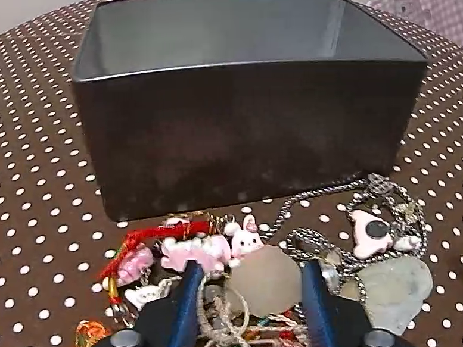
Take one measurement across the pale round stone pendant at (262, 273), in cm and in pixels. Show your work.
Actual size ≈ 2.4 cm
Opposite edges: (254, 250), (276, 313)
Size in the image = √((276 − 254)² + (313 − 250)²) = 67 px
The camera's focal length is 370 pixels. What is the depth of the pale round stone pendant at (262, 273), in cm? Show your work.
Depth = focal length × actual size ÷ size in the image = 370 × 2.4 ÷ 67 = 13.3 cm
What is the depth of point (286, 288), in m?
0.12
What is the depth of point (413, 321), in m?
0.13
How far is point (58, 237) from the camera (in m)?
0.14
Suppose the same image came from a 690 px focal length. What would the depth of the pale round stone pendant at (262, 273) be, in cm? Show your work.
Depth = focal length × actual size ÷ size in the image = 690 × 2.4 ÷ 67 = 24.7 cm
